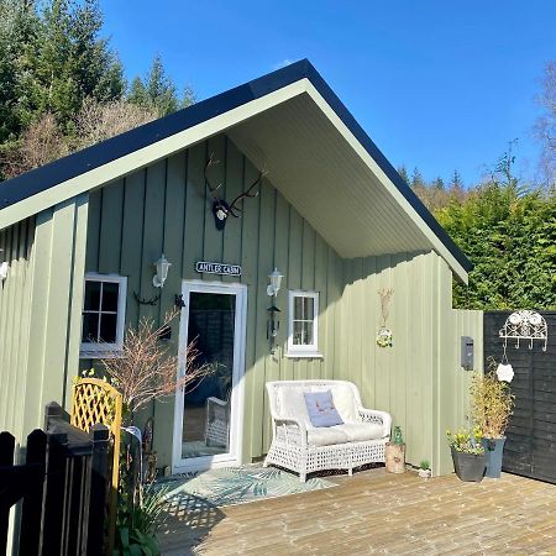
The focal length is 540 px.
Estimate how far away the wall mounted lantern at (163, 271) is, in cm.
558.2
